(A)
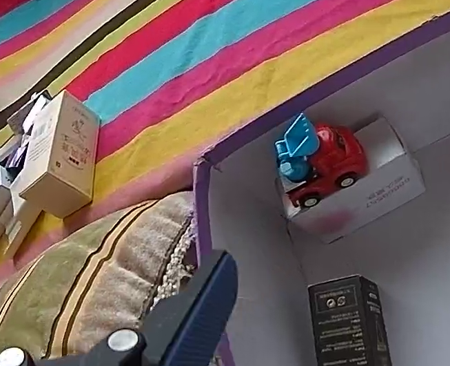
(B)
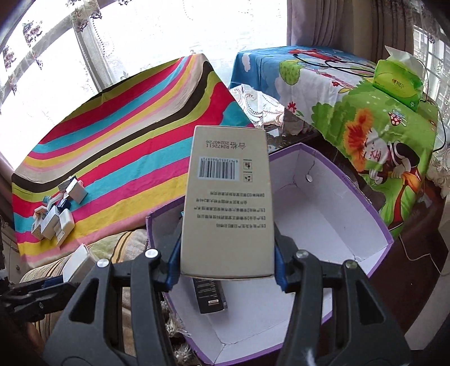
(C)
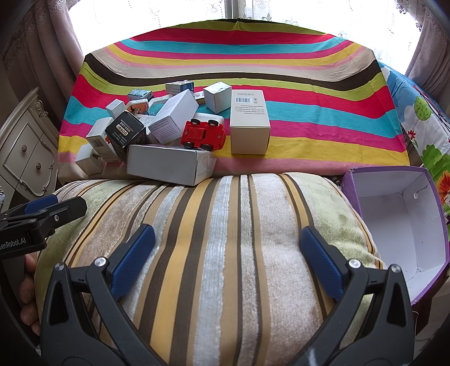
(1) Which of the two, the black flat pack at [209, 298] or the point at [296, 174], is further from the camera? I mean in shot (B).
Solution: the point at [296, 174]
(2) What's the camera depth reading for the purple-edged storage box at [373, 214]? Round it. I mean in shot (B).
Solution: 7 in
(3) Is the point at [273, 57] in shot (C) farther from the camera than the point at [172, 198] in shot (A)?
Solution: yes
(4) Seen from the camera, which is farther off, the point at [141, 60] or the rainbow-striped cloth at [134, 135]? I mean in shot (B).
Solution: the point at [141, 60]
